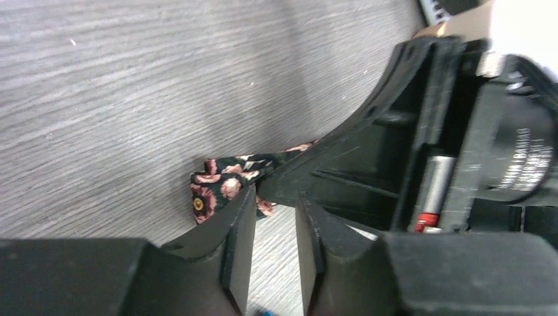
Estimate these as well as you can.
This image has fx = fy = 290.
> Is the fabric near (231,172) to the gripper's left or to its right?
left
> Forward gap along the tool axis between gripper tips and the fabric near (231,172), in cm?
approximately 2 cm
